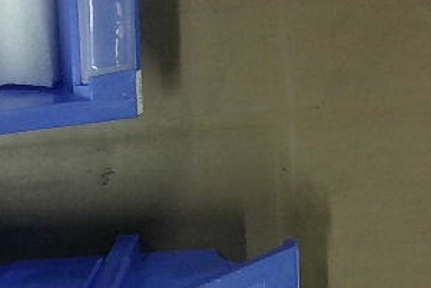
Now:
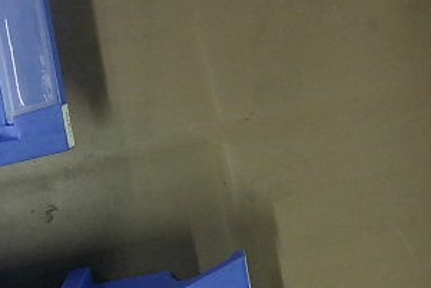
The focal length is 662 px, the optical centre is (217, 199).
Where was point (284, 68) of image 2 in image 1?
[362, 59]
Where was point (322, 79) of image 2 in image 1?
[400, 76]
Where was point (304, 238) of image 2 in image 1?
[356, 234]
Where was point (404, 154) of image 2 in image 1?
out of view
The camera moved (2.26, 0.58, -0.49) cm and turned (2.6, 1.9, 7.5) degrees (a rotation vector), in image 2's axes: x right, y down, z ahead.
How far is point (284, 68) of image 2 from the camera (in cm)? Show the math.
In image 1: (362, 59)
Lens distortion: small
Without the rotation = (362, 59) rotated by (-2.6, -1.9, -7.5) degrees = (321, 75)
Parallax in x = 321 - 284 = 37 px
Pixels from centre = 321 - 217 = 104 px
Depth = (focal length * move right - pixels from centre * move ahead) / parallax = (662 * 2.26 - 104 * (-0.49)) / 37 = (1496.12 - (-50.96)) / 37 = 1547.08 / 37 = 41.8 cm
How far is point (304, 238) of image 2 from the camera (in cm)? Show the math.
In image 1: (356, 234)
Lens distortion: small
Without the rotation = (356, 234) rotated by (-2.6, -1.9, -7.5) degrees = (339, 247)
Parallax in x = 339 - 304 = 35 px
Pixels from centre = 339 - 217 = 122 px
Depth = (focal length * move right - pixels from centre * move ahead) / parallax = (662 * 2.26 - 122 * (-0.49)) / 35 = (1496.12 - (-59.78)) / 35 = 1555.9 / 35 = 44.5 cm
